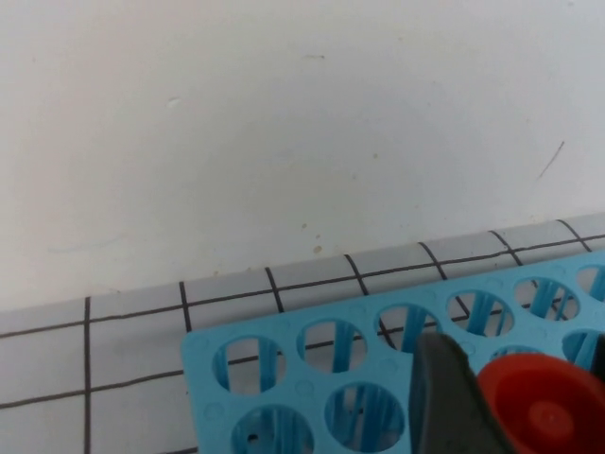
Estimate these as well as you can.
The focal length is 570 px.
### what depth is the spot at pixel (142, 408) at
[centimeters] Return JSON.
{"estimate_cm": 27.3}

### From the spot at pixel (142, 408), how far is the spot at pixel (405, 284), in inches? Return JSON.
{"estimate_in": 5.9}

